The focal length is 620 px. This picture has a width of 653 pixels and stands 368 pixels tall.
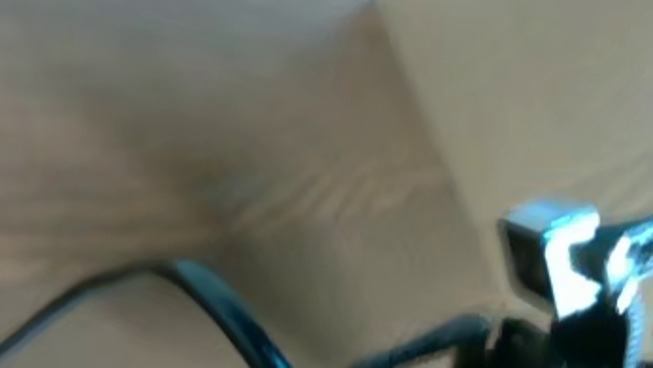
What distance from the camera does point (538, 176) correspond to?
906mm

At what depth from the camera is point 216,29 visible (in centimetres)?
64.7

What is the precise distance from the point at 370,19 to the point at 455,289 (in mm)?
444

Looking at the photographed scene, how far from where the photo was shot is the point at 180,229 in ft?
1.602

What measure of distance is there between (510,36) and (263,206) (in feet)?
1.730

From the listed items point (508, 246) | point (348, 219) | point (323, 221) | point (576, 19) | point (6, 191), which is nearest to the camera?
point (508, 246)

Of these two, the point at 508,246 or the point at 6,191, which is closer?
the point at 508,246

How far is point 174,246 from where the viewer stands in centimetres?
47.5

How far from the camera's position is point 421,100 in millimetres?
990

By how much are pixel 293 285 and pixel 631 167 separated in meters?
0.543

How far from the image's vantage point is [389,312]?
2.195ft

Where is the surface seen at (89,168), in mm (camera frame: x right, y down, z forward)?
(-171, -10, 446)

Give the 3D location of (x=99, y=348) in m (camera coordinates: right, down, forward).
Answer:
(-0.146, 0.106, 0.388)

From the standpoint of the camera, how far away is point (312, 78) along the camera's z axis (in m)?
0.760

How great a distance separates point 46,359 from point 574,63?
30.75 inches

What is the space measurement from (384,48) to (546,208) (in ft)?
2.455

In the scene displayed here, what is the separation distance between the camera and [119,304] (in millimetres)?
414

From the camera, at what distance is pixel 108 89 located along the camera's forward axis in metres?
0.495

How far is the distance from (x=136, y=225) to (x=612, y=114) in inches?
26.73

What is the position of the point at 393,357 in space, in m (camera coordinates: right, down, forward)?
(0.033, 0.086, 0.298)

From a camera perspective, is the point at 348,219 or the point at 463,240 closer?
the point at 348,219

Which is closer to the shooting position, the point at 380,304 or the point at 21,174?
the point at 21,174

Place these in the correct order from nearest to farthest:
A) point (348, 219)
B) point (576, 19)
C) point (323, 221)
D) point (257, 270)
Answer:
point (257, 270) → point (323, 221) → point (348, 219) → point (576, 19)
